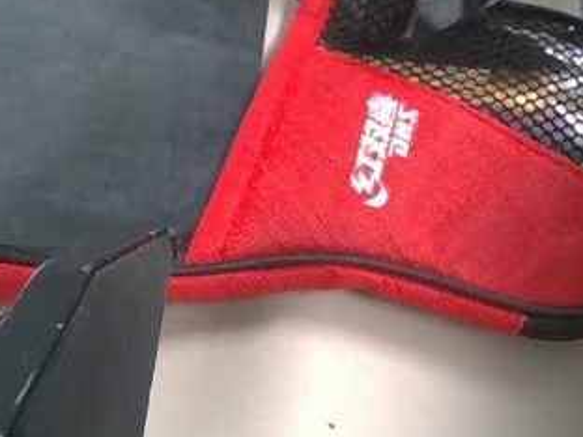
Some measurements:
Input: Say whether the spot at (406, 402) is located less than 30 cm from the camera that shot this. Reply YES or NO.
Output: YES
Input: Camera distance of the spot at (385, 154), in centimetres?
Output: 19.8 cm
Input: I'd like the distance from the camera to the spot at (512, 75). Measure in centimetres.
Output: 21.6 cm
